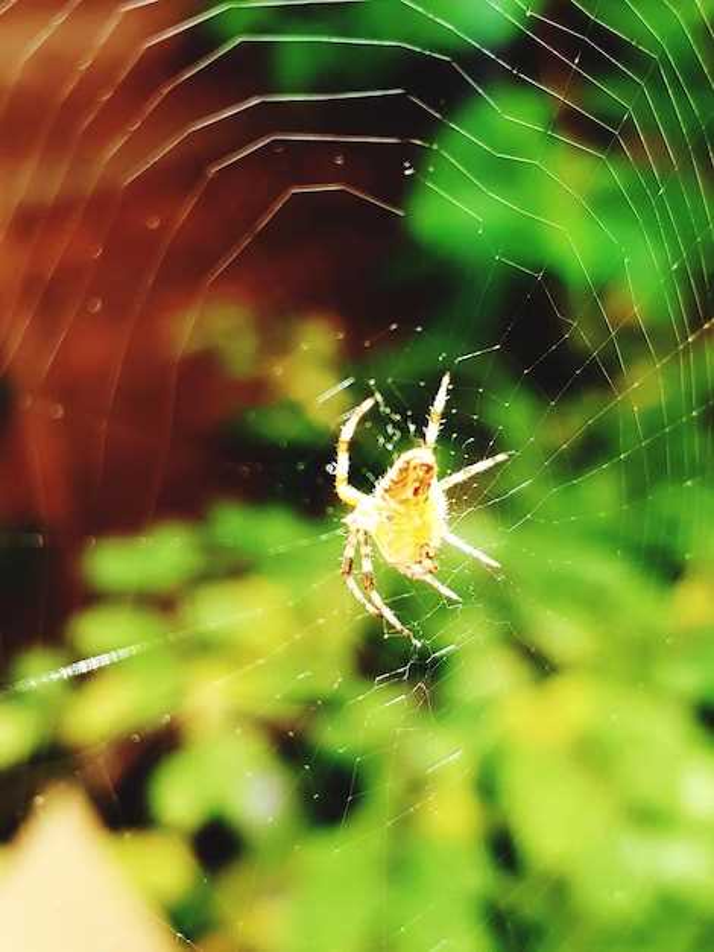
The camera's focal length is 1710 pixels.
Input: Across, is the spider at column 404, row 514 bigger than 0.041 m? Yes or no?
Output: no
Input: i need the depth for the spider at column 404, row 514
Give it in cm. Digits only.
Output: 18.1
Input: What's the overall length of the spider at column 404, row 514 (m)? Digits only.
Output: 0.027
